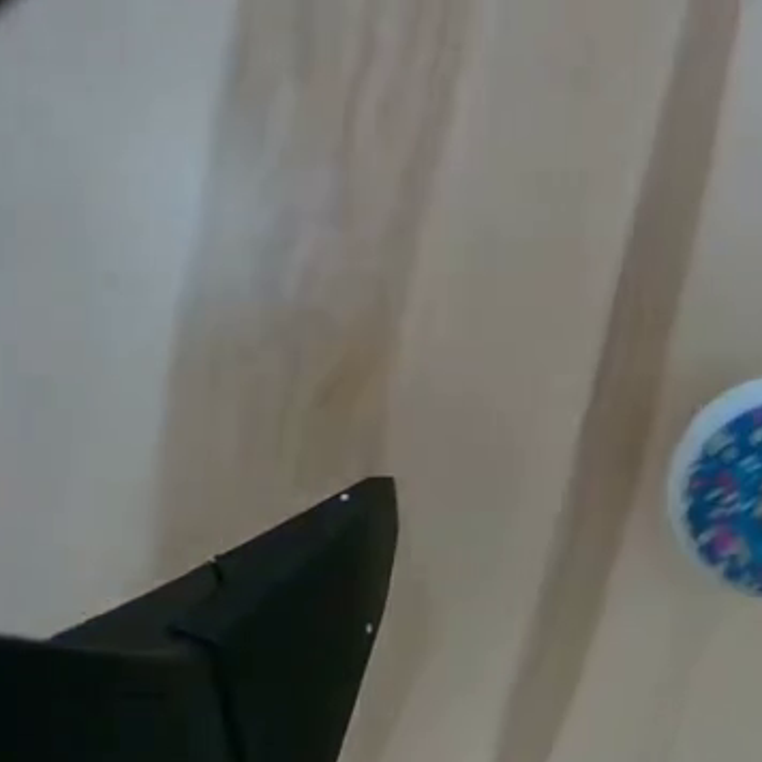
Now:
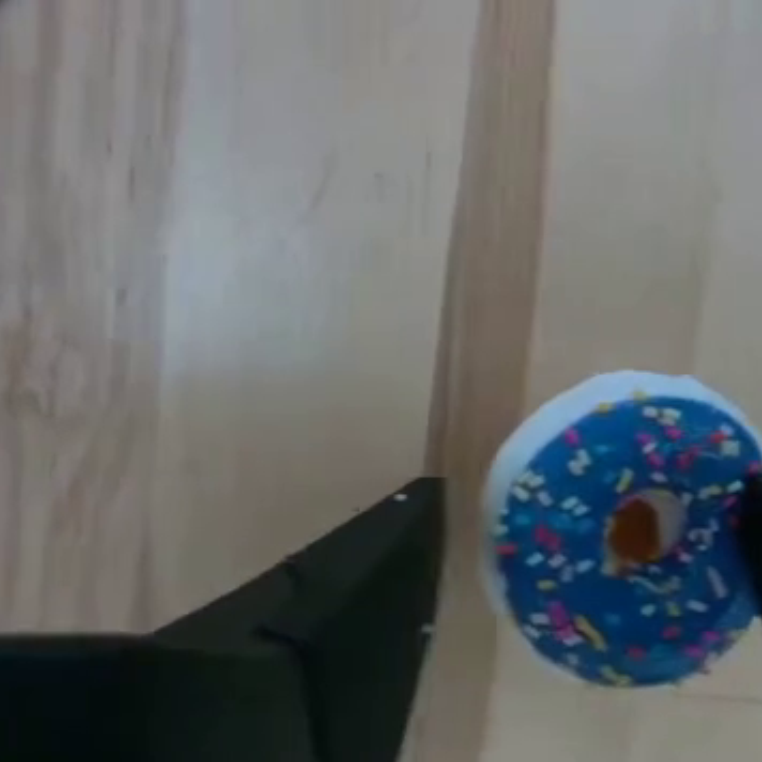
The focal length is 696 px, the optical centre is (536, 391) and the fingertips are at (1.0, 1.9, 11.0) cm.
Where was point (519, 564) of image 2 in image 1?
[699, 498]
